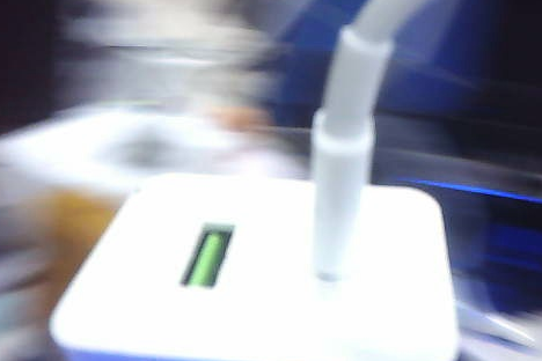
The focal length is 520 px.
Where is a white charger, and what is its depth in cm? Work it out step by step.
Location: (266, 336)
Edges: (51, 330), (456, 330)
Apparent size = 456 - 51 = 405 px
Real size ≈ 4.4 cm
Depth = focal length * real size / apparent size = 520 * 4.4 / 405 = 5.6 cm
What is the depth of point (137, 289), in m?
0.061
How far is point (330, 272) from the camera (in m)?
0.061
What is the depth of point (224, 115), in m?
0.751
